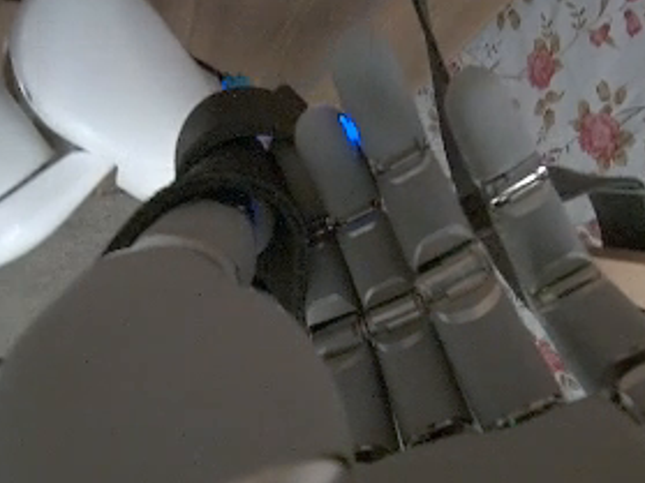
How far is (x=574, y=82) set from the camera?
680mm

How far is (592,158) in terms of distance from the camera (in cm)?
67.9

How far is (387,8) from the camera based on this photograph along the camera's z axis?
2.026 ft

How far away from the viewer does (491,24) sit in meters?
0.772

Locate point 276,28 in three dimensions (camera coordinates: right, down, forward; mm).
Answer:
(-49, -202, 576)

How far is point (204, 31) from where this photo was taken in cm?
53.3

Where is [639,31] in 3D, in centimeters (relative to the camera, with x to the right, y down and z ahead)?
(35.8, -21.4, 60.4)

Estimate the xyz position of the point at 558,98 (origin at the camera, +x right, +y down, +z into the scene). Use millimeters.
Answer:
(315, -171, 706)

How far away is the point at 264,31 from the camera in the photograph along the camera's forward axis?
0.573m

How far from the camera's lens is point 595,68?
65.4cm

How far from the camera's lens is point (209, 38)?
54.6 centimetres

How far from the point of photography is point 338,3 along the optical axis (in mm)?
575
